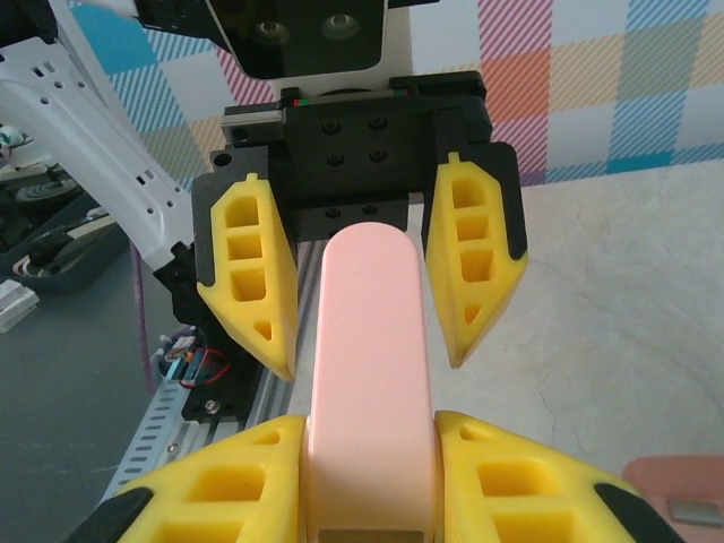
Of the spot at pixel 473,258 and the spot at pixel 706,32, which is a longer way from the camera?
spot at pixel 706,32
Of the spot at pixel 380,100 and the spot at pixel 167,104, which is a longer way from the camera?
spot at pixel 167,104
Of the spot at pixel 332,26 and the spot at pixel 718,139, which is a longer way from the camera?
spot at pixel 718,139
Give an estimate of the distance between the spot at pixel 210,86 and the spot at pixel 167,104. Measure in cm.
7.7
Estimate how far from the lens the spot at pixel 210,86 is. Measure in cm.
63.6
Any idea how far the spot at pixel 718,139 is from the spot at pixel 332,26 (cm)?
73.3
